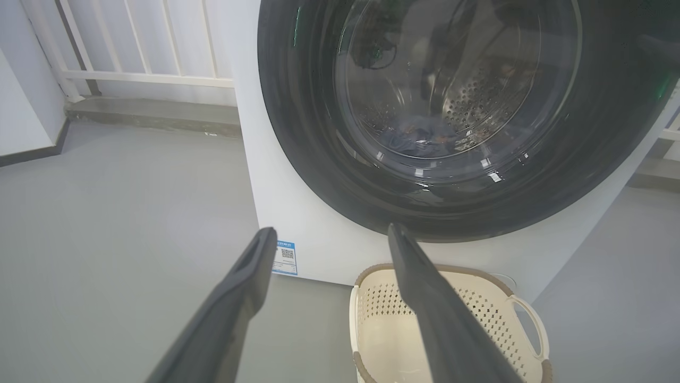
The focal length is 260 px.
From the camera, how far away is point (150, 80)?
1197 mm

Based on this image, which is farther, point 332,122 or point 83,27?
point 83,27

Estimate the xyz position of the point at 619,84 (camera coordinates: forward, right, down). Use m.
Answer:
(0.268, 0.310, -0.111)

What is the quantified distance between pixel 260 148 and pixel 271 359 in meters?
0.371

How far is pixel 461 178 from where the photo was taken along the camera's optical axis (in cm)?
38.9

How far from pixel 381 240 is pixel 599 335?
504mm

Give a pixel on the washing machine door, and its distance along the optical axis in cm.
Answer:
(297, 133), 36.7 cm

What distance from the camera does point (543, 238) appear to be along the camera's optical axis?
421 millimetres

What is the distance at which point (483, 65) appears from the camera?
1.050 feet

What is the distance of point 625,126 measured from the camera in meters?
0.284

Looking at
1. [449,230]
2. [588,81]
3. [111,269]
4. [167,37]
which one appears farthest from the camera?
[167,37]

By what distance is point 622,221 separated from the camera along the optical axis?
2.760 feet

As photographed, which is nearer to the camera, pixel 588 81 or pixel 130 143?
pixel 588 81

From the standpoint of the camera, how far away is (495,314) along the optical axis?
458 millimetres

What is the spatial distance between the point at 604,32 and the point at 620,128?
0.111 metres

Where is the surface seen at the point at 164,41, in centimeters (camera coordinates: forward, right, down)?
(109.0, -76.0, -62.7)

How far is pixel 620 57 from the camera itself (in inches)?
10.12

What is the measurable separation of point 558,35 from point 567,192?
0.193 metres
